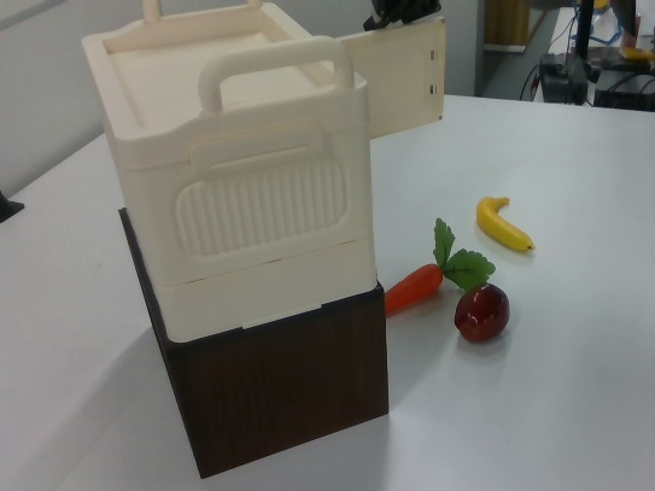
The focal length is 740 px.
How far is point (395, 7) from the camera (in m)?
1.01
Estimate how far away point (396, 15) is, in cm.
103.8
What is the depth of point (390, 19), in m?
1.05
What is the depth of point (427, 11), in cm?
105.4
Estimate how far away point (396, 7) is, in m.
1.01
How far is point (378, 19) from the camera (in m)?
1.04
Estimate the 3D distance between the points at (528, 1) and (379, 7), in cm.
23.5
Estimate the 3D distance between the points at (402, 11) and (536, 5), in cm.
23.4
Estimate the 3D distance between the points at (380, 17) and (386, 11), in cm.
1.6
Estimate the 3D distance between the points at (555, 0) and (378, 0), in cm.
26.1
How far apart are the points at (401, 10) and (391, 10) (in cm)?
1.6
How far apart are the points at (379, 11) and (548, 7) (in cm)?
25.9
